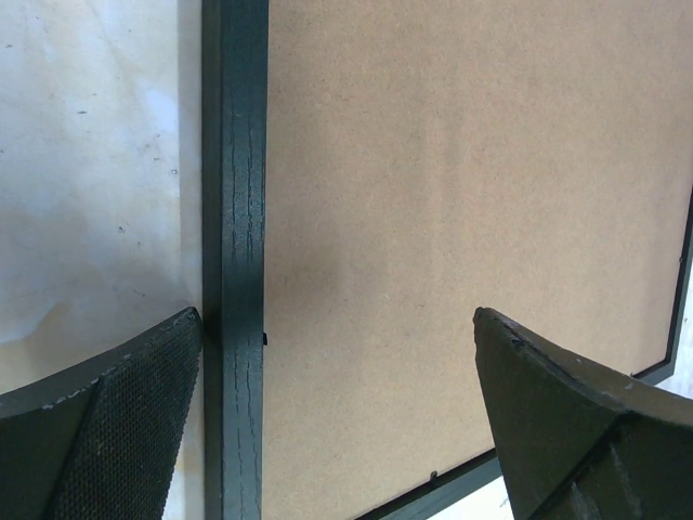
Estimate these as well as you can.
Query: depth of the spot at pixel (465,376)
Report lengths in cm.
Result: About 24.0 cm from the camera.
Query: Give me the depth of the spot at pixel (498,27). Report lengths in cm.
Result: The camera is 21.4 cm from the spot at pixel (498,27).
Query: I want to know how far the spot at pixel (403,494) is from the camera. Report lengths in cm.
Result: Around 22.5 cm.
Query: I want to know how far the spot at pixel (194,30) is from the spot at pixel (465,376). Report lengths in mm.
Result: About 195 mm.
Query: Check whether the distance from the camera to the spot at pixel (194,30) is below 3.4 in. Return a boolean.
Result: False
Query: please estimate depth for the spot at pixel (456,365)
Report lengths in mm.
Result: Somewhere near 234 mm.
